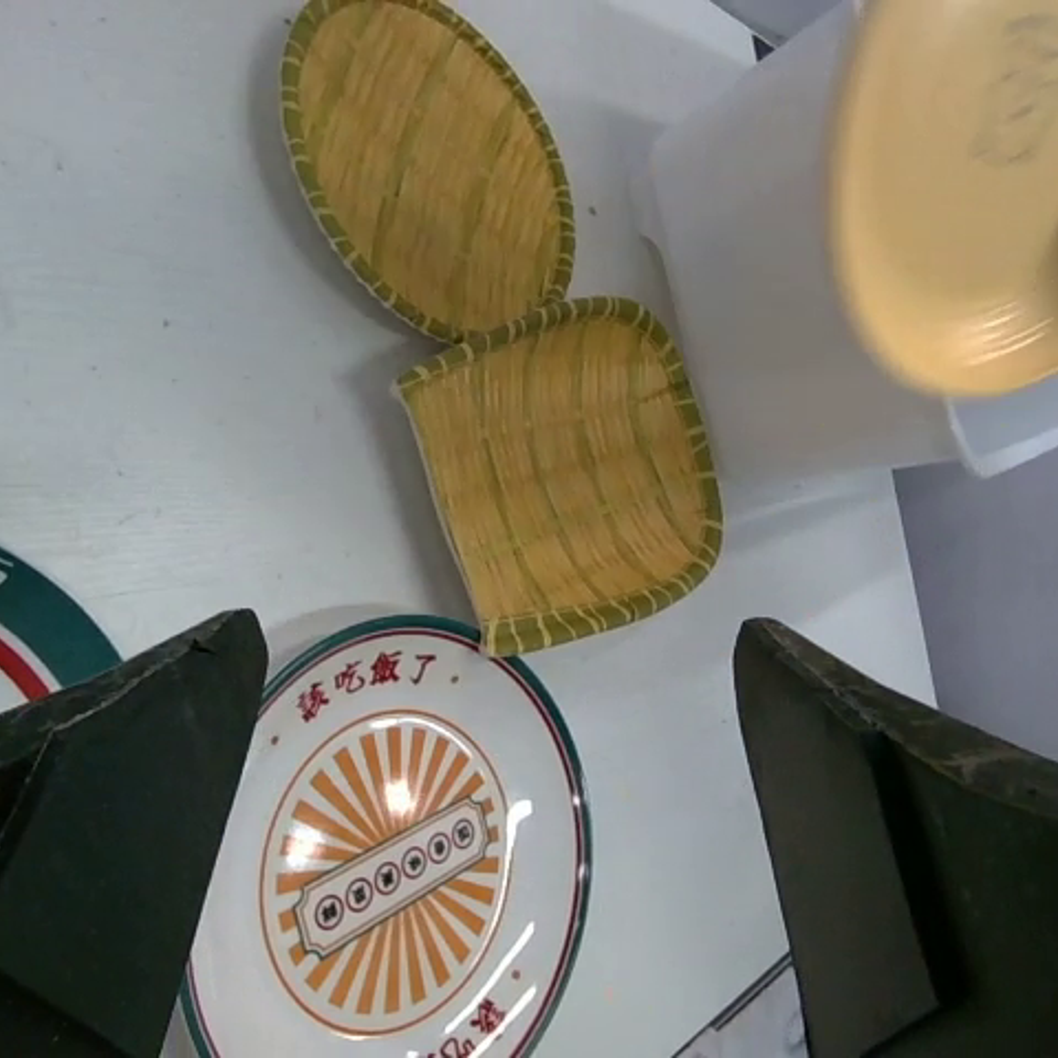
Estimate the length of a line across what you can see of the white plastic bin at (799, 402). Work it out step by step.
Real size ≈ 24.1 cm
Opposite edges: (703, 109), (920, 462)
Size in the image = √((920 − 703)² + (462 − 109)²) = 414 px
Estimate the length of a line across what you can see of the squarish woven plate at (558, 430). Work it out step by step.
Real size ≈ 15.6 cm
Opposite edges: (520, 319), (623, 622)
Size in the image = √((623 − 520)² + (622 − 319)²) = 320 px
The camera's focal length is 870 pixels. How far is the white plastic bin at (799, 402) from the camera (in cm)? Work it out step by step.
Depth = focal length × real size ÷ size in the image = 870 × 24.1 ÷ 414 = 50.6 cm
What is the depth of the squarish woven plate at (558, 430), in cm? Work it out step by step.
Depth = focal length × real size ÷ size in the image = 870 × 15.6 ÷ 320 = 42.4 cm
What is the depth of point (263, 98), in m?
0.369
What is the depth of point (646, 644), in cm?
49.8
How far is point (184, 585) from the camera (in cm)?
31.2
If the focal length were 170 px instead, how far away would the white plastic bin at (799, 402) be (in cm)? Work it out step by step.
Depth = focal length × real size ÷ size in the image = 170 × 24.1 ÷ 414 = 9.9 cm
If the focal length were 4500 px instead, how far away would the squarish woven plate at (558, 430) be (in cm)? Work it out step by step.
Depth = focal length × real size ÷ size in the image = 4500 × 15.6 ÷ 320 = 219.4 cm
